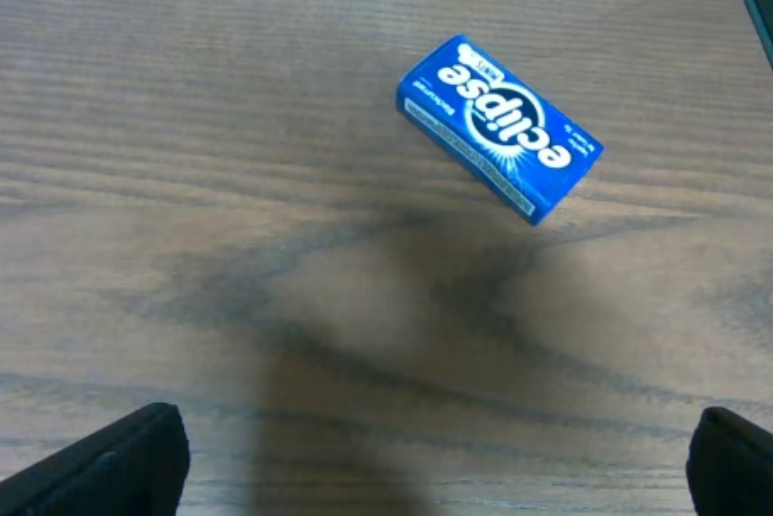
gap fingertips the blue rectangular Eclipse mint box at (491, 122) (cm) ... 14
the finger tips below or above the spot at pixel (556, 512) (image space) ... above
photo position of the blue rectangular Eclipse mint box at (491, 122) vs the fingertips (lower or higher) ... higher
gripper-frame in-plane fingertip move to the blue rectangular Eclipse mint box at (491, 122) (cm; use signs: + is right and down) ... 2, -2
